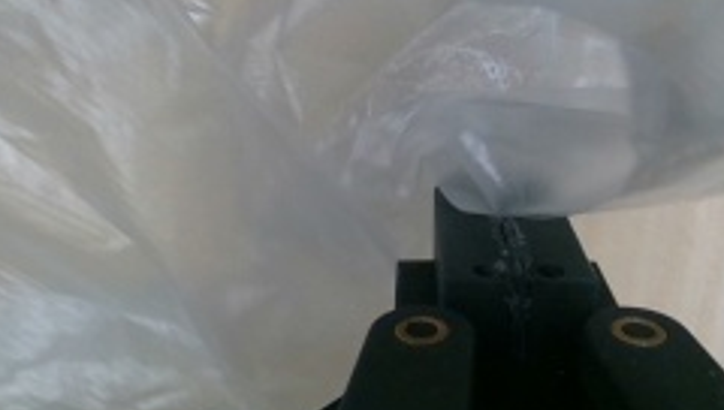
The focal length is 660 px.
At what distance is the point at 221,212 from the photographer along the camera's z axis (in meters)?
0.196

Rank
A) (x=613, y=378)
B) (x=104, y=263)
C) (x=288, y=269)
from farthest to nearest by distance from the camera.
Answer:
(x=104, y=263) → (x=288, y=269) → (x=613, y=378)

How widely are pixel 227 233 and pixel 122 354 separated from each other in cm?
5.1

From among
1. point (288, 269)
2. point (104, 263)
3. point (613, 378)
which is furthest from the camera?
point (104, 263)

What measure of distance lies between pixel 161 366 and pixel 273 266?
0.156ft

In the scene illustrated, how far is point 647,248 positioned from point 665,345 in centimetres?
10.1

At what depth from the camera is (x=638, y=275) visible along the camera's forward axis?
162mm

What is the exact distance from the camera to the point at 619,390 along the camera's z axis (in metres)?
0.062

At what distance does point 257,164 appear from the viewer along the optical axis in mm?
188

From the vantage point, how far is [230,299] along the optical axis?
0.646ft

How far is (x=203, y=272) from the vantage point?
0.656 feet

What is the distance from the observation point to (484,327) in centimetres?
8.1

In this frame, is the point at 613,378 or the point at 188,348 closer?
the point at 613,378

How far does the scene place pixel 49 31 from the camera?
205 millimetres

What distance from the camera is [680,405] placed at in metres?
0.058

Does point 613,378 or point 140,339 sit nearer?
point 613,378

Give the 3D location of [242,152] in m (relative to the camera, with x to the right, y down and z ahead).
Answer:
(-0.033, -0.015, 0.190)

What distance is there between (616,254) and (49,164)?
16.8 centimetres

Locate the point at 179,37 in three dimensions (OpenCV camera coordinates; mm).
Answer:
(-53, -49, 197)

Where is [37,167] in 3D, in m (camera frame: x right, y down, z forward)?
(-0.098, -0.012, 0.210)

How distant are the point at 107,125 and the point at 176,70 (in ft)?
0.089

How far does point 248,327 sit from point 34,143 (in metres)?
0.087

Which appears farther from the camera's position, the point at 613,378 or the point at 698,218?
the point at 698,218
